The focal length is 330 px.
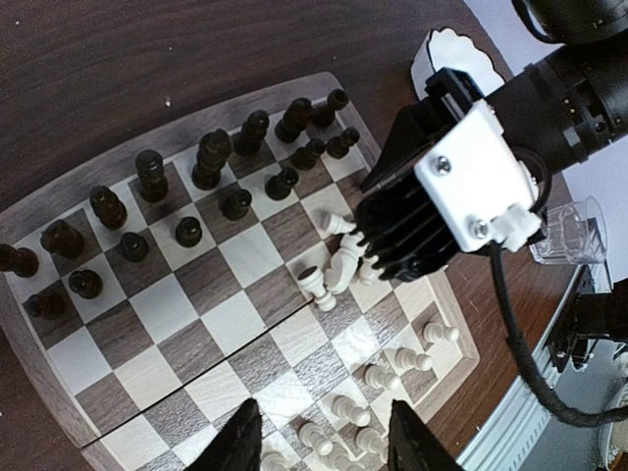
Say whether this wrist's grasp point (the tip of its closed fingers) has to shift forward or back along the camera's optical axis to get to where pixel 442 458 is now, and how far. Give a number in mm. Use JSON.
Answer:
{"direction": "back", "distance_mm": 33}

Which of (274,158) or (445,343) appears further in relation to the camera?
(445,343)

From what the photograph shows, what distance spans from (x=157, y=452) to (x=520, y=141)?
0.259 m

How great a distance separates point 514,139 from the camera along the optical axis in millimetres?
138

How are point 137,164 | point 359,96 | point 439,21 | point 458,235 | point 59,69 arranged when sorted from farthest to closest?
point 439,21, point 359,96, point 59,69, point 137,164, point 458,235

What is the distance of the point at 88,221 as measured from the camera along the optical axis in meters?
0.156

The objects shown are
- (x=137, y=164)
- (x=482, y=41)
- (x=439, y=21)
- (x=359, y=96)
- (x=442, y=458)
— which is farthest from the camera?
(x=482, y=41)

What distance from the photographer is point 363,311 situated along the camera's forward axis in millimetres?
222

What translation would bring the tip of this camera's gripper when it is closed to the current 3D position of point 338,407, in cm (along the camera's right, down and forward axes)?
(0.9, 5.4, 10.6)

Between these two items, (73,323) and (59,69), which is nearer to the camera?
(73,323)

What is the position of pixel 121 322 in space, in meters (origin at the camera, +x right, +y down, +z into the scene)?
(-0.112, 0.043, 0.157)

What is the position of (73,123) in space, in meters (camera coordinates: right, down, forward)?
(-0.175, -0.085, 0.175)

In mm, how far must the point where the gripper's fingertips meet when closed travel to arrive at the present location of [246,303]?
108

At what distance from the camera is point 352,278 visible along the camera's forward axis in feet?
0.726

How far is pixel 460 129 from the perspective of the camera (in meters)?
0.110

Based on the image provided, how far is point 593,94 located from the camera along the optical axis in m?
0.106

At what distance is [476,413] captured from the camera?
0.293m

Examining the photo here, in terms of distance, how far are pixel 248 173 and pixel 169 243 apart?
0.066 meters

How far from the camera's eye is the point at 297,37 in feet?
0.865

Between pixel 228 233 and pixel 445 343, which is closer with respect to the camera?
pixel 228 233

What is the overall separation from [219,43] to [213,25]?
23mm

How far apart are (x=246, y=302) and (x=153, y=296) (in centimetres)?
5.5

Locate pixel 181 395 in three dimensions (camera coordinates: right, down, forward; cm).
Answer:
(-8.1, 8.6, 16.4)

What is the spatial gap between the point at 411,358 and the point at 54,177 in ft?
0.909

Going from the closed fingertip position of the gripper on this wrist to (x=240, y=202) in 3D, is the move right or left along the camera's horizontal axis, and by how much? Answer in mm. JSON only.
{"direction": "left", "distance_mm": 45}

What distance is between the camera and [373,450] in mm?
207

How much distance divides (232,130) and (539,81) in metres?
0.181
